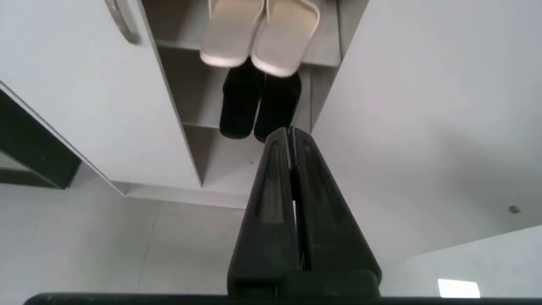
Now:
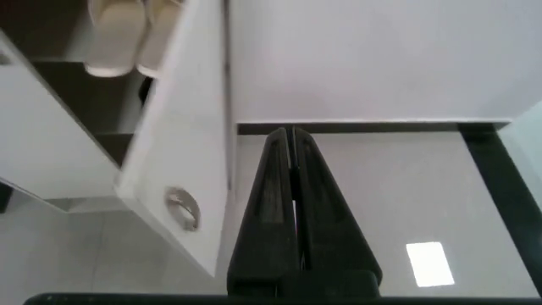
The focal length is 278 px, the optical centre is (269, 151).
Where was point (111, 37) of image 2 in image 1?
[226, 26]
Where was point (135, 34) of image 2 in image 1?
[249, 26]
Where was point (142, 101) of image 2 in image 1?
[224, 96]
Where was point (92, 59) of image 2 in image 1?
[207, 47]
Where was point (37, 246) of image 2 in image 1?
[95, 224]
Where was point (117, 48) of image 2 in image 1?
[231, 38]
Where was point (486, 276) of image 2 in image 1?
out of view
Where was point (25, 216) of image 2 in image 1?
[88, 193]
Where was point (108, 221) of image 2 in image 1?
[163, 211]
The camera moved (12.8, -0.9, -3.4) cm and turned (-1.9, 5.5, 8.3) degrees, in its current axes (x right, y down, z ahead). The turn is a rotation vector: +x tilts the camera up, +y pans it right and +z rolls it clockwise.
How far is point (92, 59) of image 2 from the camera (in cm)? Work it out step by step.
Same point in image 1: (207, 47)
Lens distortion: small
Without the rotation = (207, 47) rotated by (1.9, -5.5, -8.3) degrees = (162, 46)
Shift in x = 162 - 92 = 70 px
Pixels from centre = 162 - 269 = -107 px
Depth = (focal length * move right - pixels from centre * move ahead) / shift = (278 * 12.8 - (-107) * (-3.4)) / 70 = (3558.4 - 363.8) / 70 = 3194.6 / 70 = 45.6 cm
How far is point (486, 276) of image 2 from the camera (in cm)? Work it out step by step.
Same point in image 1: out of view, so can't triangulate
Depth by eye ≈ 96.8 cm
